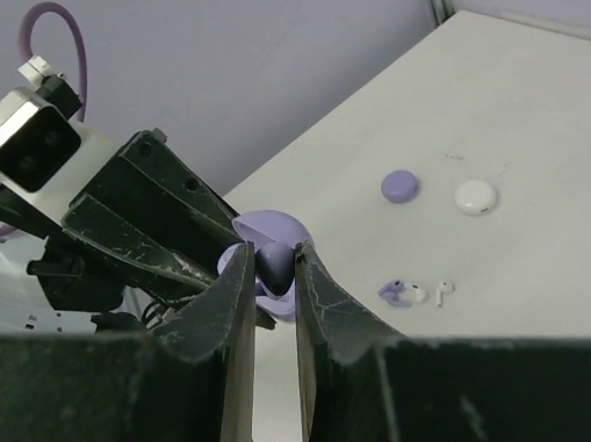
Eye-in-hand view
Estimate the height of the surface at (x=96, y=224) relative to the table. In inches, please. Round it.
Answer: 14
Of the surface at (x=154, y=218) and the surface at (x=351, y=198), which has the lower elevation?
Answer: surface at (x=351, y=198)
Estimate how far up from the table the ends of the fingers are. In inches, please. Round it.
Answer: 15
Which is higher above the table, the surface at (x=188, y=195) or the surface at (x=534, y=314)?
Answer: surface at (x=188, y=195)
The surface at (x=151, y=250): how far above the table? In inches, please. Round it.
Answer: 14
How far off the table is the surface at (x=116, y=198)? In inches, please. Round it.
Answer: 14
